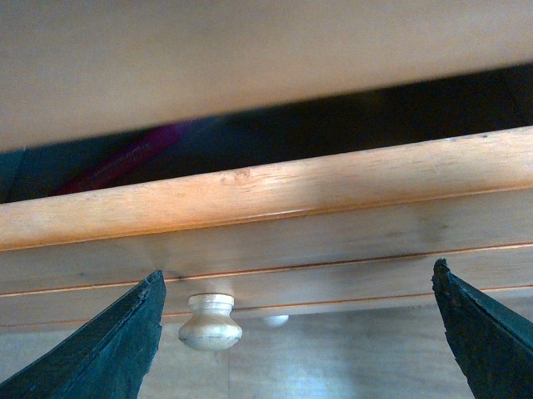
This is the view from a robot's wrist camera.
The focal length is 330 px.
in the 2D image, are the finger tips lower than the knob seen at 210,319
No.
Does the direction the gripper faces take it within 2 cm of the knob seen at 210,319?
No
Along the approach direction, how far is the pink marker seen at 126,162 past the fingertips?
12.9 cm or so.
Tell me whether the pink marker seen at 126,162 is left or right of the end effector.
Left for the pink marker seen at 126,162.
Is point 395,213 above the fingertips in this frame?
Yes.
